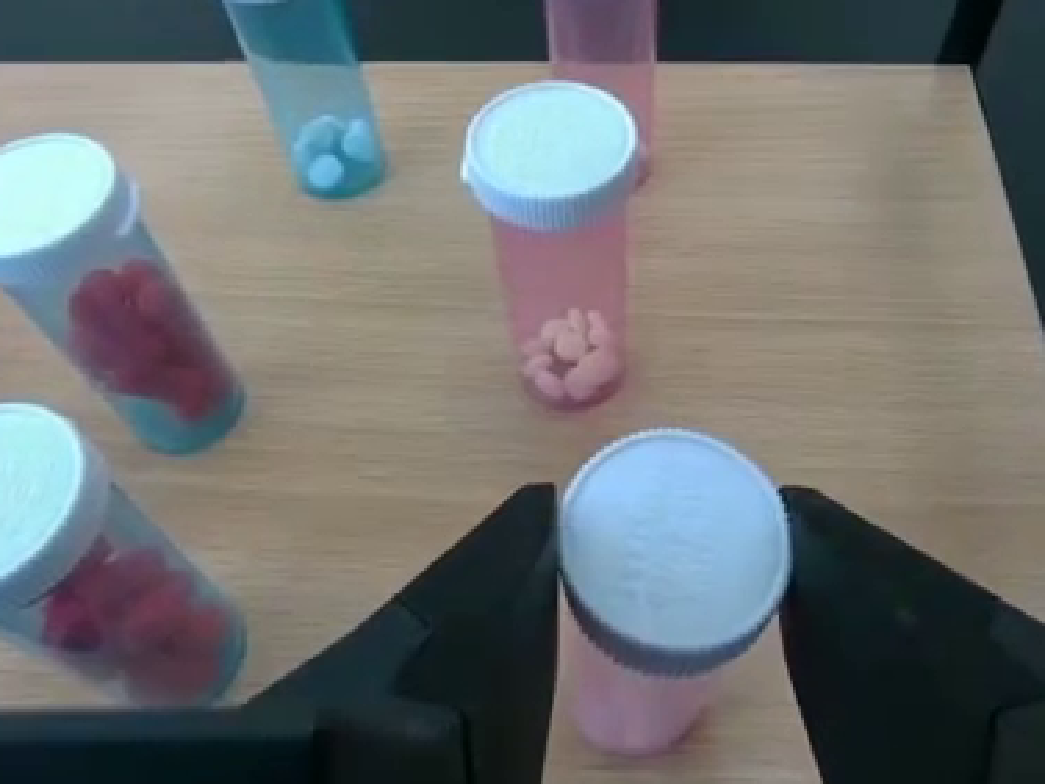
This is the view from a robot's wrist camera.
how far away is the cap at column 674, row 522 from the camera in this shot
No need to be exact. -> Close to 0.09 meters.
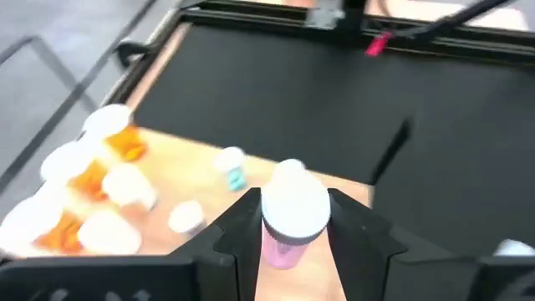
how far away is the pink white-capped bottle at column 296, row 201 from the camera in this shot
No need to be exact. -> Close to 0.09 meters.
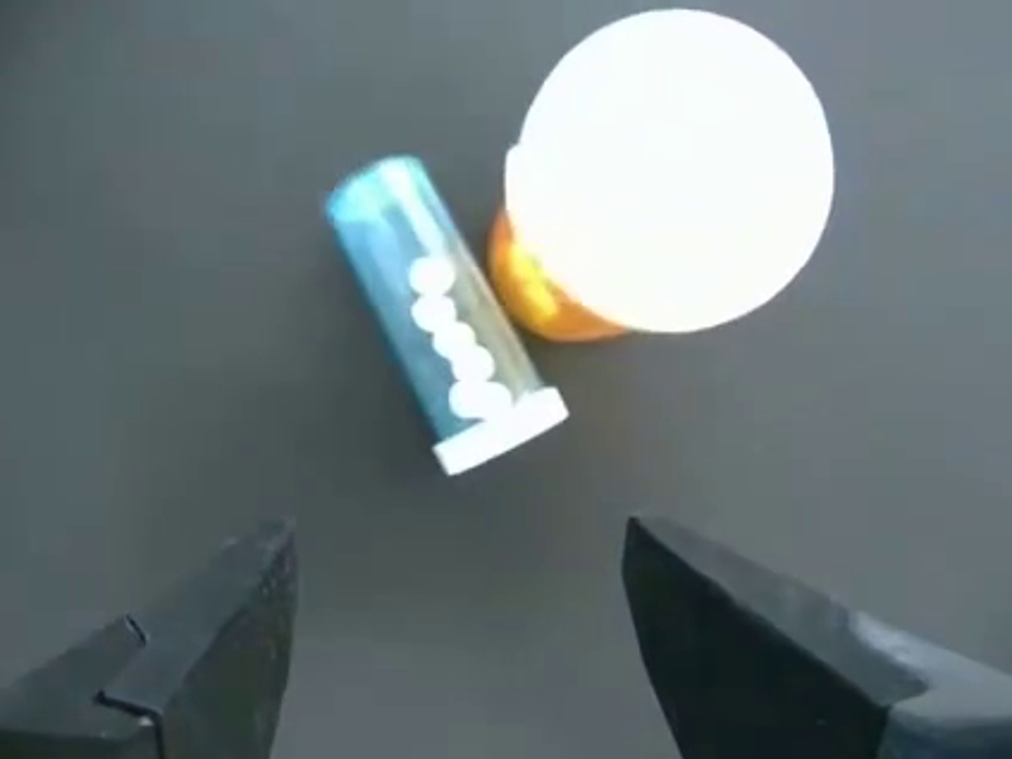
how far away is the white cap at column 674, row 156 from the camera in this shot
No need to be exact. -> Close to 0.11 meters.
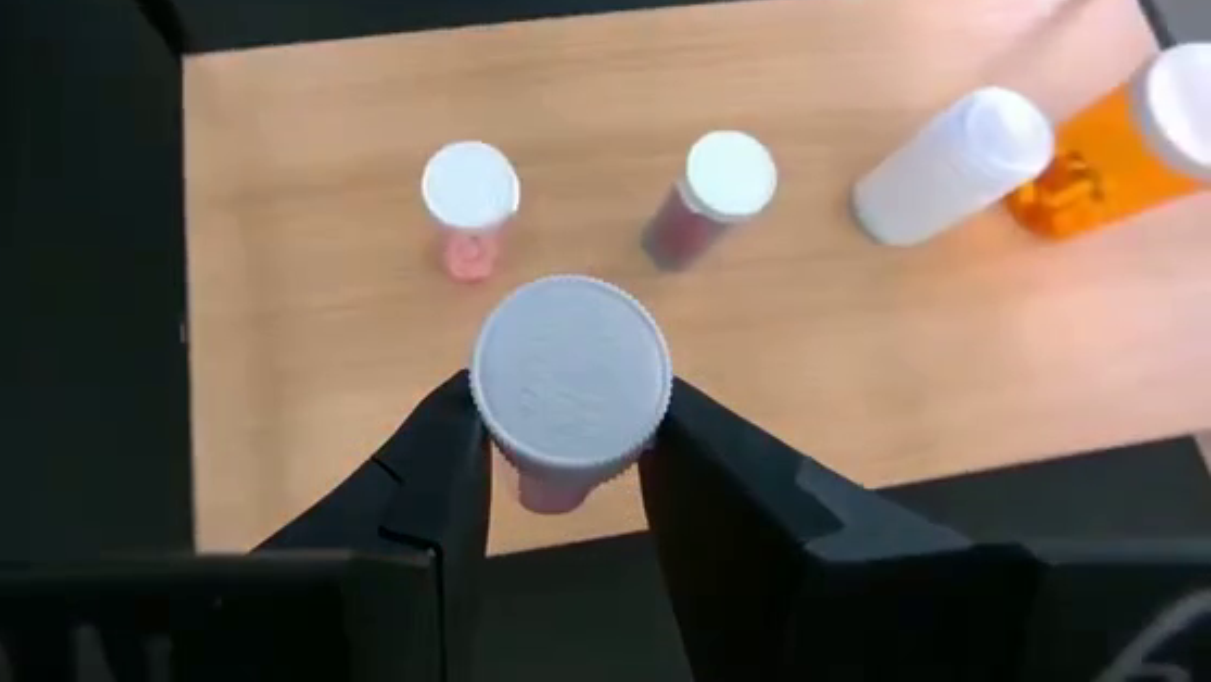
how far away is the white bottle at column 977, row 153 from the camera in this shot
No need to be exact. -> Close to 0.21 meters.
